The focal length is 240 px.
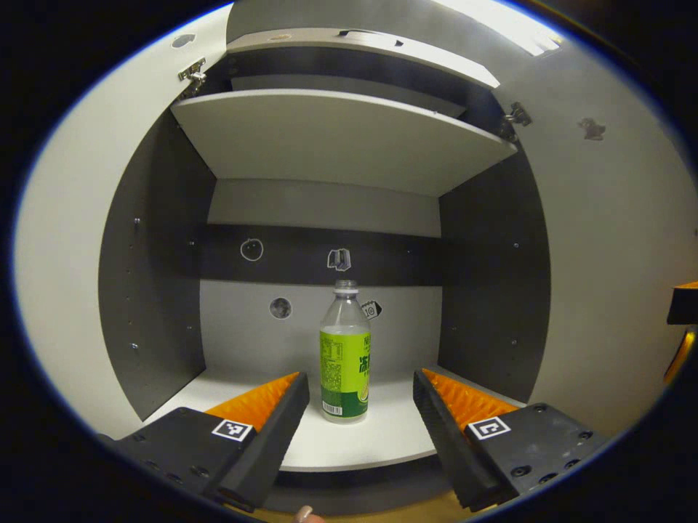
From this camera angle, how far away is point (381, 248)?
453mm

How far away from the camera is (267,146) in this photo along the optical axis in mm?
313

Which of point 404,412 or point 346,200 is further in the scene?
point 346,200

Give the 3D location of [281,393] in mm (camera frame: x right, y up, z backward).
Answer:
(-43, -92, -118)

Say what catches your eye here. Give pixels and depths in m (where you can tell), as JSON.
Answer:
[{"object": "square black-and-white marker", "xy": [233, 430]}, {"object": "bottle", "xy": [345, 354], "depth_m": 0.236}]

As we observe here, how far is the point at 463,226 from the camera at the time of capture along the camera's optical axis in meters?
0.411

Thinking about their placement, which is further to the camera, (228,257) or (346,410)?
(228,257)

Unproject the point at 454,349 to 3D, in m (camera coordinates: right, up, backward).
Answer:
(0.212, -0.201, -0.404)

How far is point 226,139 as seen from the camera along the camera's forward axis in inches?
10.95

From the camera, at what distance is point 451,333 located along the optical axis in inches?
16.61

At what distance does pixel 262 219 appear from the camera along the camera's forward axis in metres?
0.417

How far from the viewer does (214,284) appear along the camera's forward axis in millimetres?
385

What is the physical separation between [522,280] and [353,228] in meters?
0.317

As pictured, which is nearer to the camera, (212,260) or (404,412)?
(404,412)

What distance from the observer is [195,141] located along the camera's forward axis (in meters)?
0.260

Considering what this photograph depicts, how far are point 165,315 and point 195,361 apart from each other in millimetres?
142

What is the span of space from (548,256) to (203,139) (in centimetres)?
52.1

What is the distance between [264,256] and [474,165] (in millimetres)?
423
